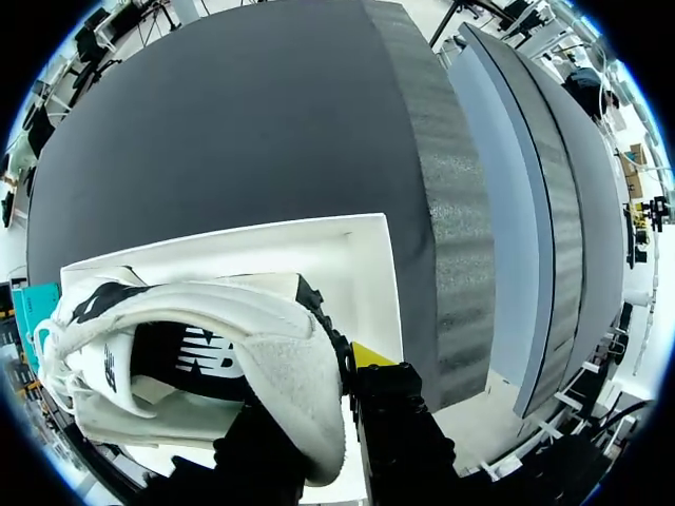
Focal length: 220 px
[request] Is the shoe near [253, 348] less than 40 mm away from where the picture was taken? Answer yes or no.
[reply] No.
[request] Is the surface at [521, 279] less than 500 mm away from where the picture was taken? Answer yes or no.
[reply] Yes.
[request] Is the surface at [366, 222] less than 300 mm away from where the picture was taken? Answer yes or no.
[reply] Yes.
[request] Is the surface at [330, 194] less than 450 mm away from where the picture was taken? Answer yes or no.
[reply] Yes.
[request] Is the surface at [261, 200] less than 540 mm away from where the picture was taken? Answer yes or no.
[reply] Yes.
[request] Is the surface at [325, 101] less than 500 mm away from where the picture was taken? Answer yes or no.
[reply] Yes.
